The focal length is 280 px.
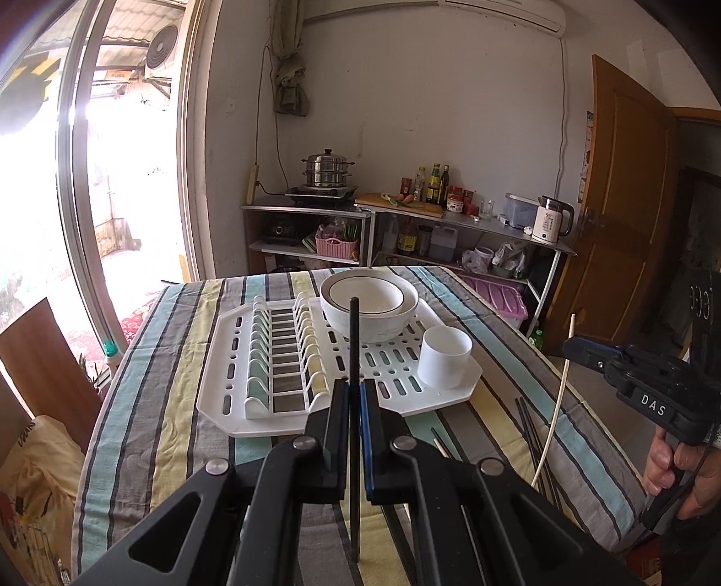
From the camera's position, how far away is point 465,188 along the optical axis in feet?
5.203

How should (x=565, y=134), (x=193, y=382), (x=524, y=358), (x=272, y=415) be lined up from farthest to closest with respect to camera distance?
1. (x=565, y=134)
2. (x=524, y=358)
3. (x=193, y=382)
4. (x=272, y=415)

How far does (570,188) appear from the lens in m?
1.384

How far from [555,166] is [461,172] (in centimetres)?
66.8

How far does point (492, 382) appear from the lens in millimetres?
386

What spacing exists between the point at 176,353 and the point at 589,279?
1890 millimetres

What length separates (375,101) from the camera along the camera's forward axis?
148.1 cm

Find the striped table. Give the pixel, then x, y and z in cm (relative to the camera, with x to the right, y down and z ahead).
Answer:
[176, 406], at (-24.4, 14.5, 29.1)

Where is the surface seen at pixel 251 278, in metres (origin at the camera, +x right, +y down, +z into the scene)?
(-0.252, -0.037, 0.617)

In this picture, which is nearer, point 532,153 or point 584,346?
point 584,346

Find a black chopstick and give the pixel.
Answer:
(354, 342)

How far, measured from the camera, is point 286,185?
183.7cm

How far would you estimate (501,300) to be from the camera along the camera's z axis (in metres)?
1.459

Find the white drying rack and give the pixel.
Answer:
(231, 360)

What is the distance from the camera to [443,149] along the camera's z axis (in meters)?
1.524

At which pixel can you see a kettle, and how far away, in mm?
(551, 219), 1134 mm

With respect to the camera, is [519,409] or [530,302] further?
[530,302]

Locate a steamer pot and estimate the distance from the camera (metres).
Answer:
[327, 170], 1.446 metres

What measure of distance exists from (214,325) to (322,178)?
122.3 cm

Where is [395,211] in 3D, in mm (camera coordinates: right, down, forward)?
(169, -397, 1323)

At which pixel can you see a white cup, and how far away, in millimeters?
(444, 363), 336 millimeters

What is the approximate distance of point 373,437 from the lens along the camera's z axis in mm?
80

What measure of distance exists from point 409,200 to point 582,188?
1.223 metres
